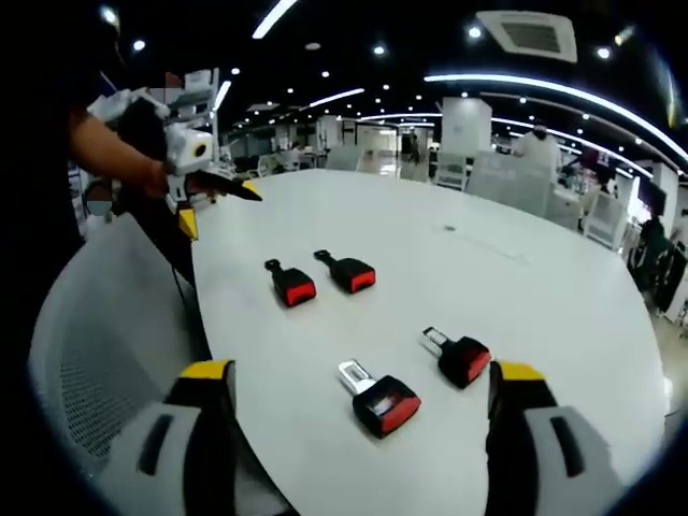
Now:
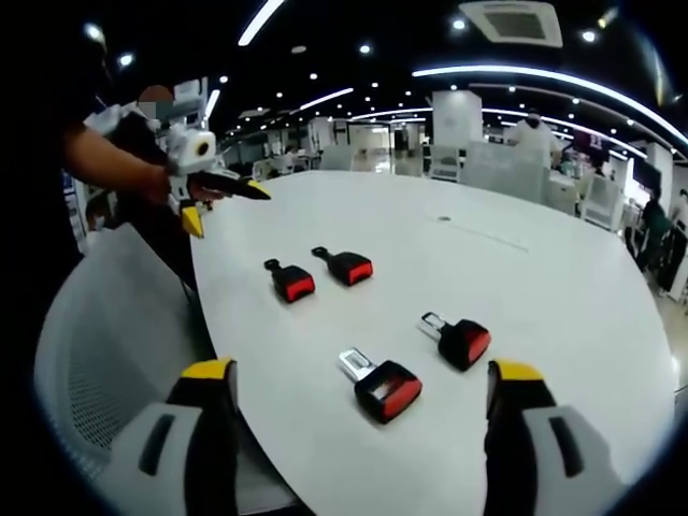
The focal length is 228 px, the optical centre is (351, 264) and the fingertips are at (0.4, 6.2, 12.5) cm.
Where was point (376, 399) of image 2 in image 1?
[375, 414]
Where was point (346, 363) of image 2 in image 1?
[345, 375]
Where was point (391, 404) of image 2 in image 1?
[389, 420]
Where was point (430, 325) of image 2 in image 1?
[431, 340]
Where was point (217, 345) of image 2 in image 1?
[213, 347]
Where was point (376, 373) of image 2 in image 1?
[375, 388]
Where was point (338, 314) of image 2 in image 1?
[338, 322]
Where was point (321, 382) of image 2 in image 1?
[320, 392]
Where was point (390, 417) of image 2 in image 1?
[387, 432]
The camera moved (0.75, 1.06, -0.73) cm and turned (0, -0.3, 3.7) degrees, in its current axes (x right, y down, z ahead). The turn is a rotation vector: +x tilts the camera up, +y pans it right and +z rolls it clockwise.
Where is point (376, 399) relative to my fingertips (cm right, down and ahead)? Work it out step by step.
Match in image 1: (375, 414)
Lens distortion: too large to triangulate
Depth by eye ~ 16.3 cm
Right of the camera ~ 2.1 cm
Down from the camera ~ 11.1 cm
Offset = (right, down, depth) - fingertips = (2.1, 11.1, 16.3) - (0.4, 6.2, 12.5) = (1.7, 4.9, 3.8) cm
Between the fingers? no
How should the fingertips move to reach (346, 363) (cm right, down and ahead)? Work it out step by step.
Match in image 1: (345, 375)
Lens distortion: too large to triangulate
Depth by eye ~ 22.9 cm
Right of the camera ~ -0.5 cm
Down from the camera ~ 10.7 cm
Offset = (right, down, depth) - fingertips = (-0.5, 10.7, 22.9) - (0.4, 6.2, 12.5) = (-0.9, 4.5, 10.4) cm
Between the fingers? no
